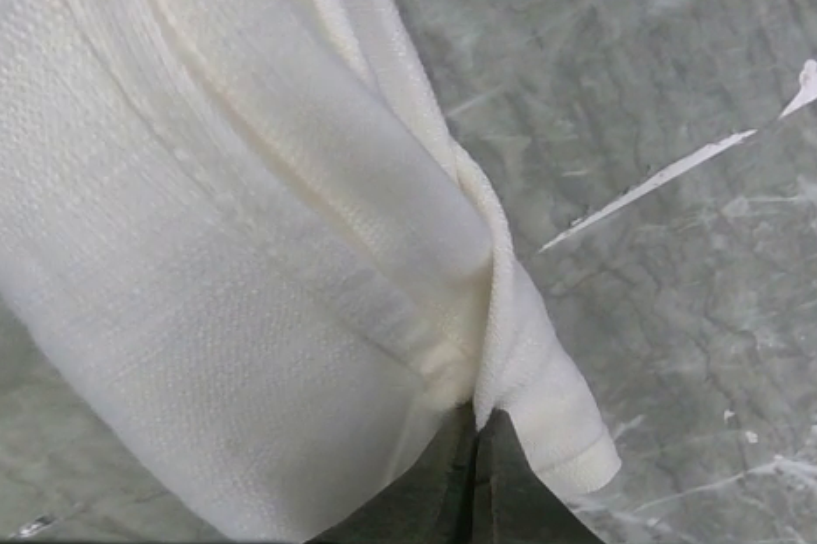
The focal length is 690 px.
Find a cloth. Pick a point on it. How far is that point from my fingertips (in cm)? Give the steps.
Where the fingertips would meet: at (478, 426), depth ≈ 14.9 cm
Cloth: at (200, 168), depth ≈ 12.7 cm
Forward = object depth − fingertip depth = 12.7 − 14.9 = -2.2 cm
Right of the fingertips ≈ -5.1 cm
Down from the fingertips ≈ -5.0 cm
Straight-line distance = √(forward² + right² + down²) = √((-2.2)² + (-5.1)² + (-5.0)²) = 7.5 cm
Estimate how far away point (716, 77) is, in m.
0.165
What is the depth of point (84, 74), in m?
0.119
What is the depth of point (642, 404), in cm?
18.0
